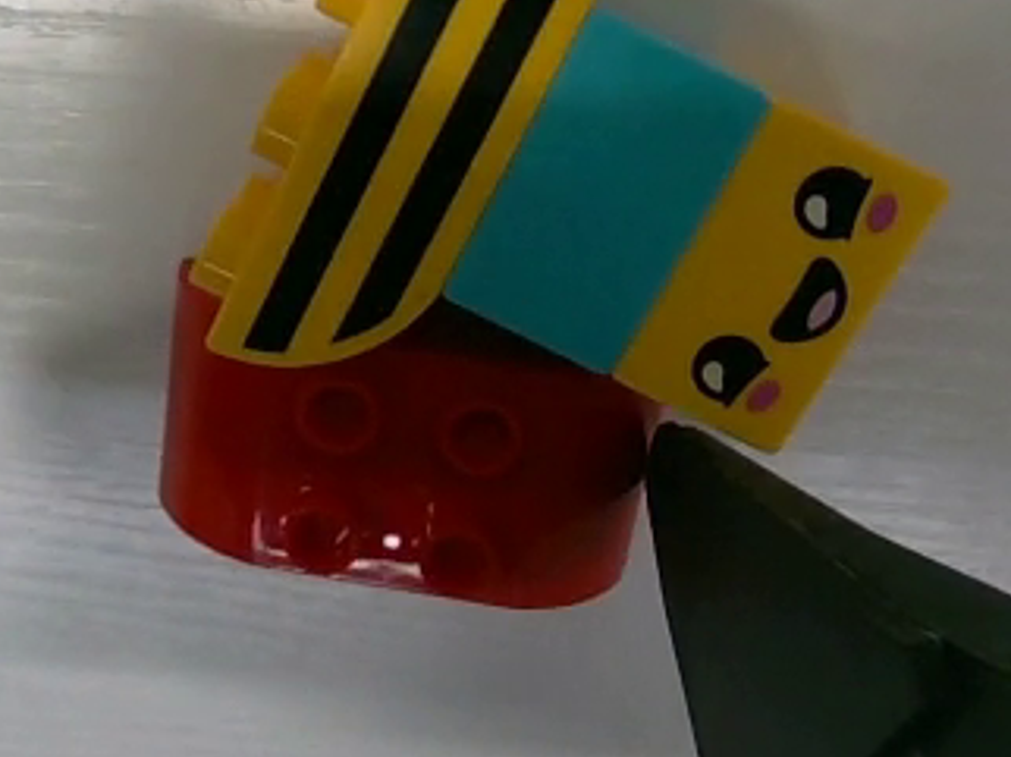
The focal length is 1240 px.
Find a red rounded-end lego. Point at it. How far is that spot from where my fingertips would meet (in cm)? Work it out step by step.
Where the fingertips would meet: at (298, 454), depth ≈ 14.9 cm
Red rounded-end lego: at (456, 463), depth ≈ 13.8 cm
Forward = object depth - fingertip depth = 13.8 - 14.9 = -1.1 cm
Right of the fingertips ≈ 1.8 cm
Down from the fingertips ≈ 0.0 cm
Total distance = √(forward² + right² + down²) = √((-1.1)² + 1.8² + 0.0²) = 2.1 cm
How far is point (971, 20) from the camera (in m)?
0.140
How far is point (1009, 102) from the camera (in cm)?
14.2
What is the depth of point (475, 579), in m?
0.143
